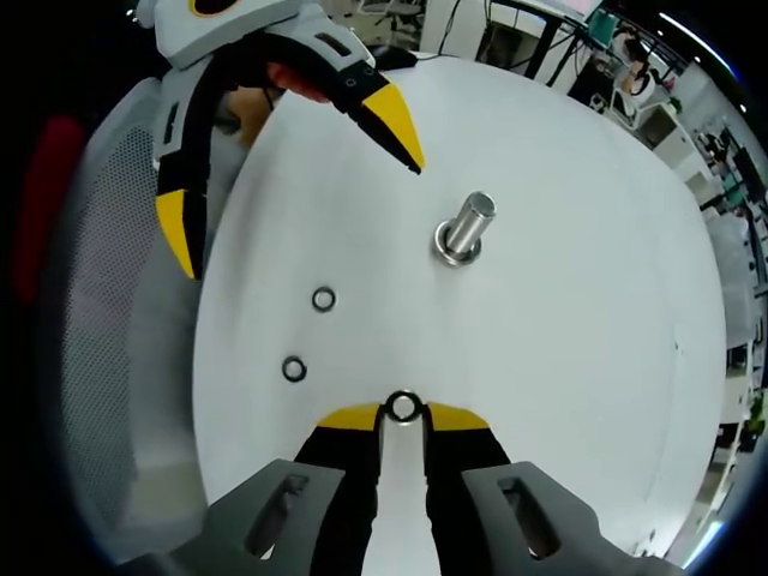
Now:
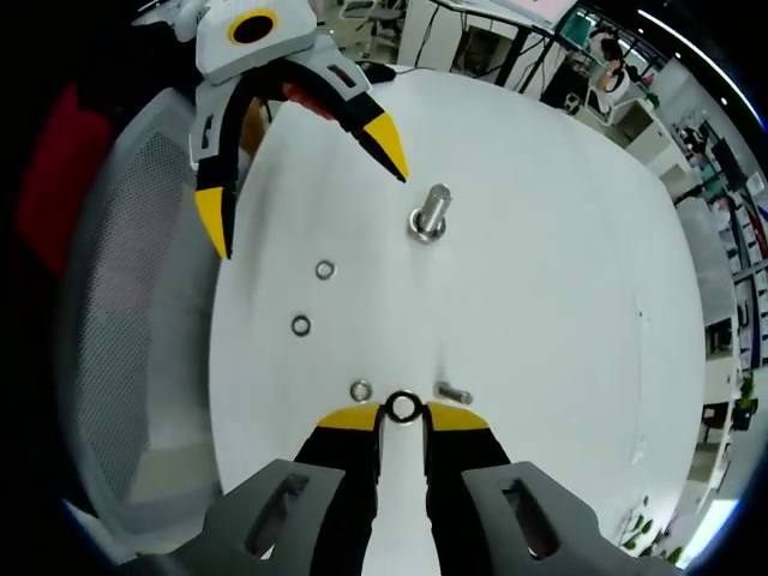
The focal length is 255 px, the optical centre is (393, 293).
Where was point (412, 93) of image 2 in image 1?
[434, 82]
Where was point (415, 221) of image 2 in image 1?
[442, 237]
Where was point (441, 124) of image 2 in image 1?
[468, 116]
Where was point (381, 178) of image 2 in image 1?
[396, 182]
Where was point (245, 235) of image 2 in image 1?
[232, 250]
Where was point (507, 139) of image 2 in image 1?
[543, 138]
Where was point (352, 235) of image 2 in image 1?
[360, 254]
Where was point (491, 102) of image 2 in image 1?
[520, 94]
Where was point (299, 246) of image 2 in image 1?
[294, 266]
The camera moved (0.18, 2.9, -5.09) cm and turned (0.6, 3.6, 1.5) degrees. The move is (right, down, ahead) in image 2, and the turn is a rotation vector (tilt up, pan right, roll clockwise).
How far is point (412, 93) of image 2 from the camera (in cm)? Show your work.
Match in image 1: (434, 82)
Lens distortion: too large to triangulate
Estimated depth ≈ 32.0 cm
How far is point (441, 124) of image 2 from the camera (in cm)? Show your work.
Match in image 1: (468, 116)
Lens distortion: too large to triangulate
Estimated depth ≈ 30.3 cm
